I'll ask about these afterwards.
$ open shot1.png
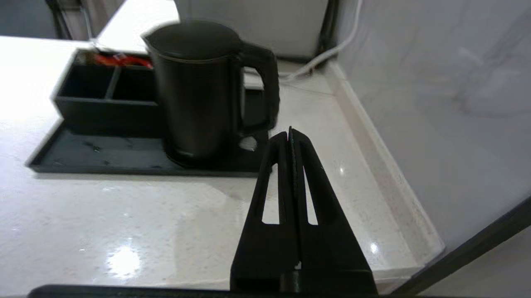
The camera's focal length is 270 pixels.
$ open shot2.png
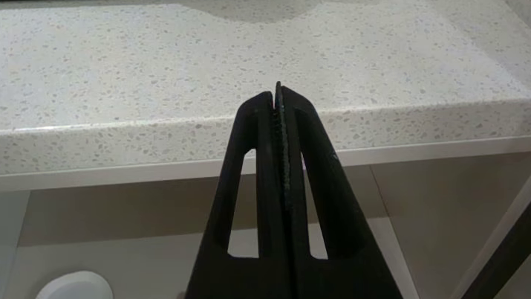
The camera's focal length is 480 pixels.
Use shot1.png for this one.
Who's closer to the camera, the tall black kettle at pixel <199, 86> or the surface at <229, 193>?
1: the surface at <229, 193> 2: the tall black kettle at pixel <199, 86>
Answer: 2: the tall black kettle at pixel <199, 86>
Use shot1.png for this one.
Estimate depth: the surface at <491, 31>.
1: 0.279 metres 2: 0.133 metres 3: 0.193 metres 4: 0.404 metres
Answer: 1: 0.279 metres
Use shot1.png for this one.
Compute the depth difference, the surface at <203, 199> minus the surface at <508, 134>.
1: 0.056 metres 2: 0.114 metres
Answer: 2: 0.114 metres
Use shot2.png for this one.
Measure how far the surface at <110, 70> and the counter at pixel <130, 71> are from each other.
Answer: 0.014 metres
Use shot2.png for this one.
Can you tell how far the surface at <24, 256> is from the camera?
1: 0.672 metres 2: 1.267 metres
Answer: 1: 0.672 metres
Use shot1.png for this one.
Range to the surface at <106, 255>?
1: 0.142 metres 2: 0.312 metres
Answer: 2: 0.312 metres
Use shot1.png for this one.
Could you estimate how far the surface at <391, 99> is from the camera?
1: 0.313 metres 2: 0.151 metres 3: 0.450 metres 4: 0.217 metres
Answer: 3: 0.450 metres
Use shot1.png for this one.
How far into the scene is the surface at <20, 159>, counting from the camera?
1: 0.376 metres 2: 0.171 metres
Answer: 1: 0.376 metres
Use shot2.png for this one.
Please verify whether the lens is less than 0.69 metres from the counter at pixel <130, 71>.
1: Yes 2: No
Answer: 1: Yes
